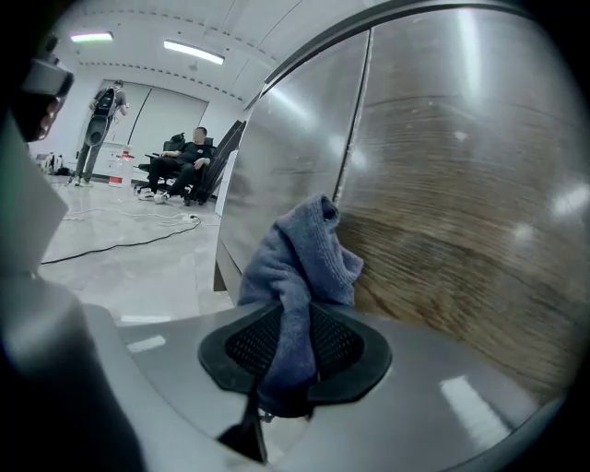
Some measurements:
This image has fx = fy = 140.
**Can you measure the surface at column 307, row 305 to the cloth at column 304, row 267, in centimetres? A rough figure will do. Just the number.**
3

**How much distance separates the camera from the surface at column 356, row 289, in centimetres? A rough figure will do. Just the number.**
10

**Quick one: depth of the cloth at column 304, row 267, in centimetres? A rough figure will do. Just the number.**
10

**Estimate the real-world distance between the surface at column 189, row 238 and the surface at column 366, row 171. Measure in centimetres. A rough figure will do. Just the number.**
96

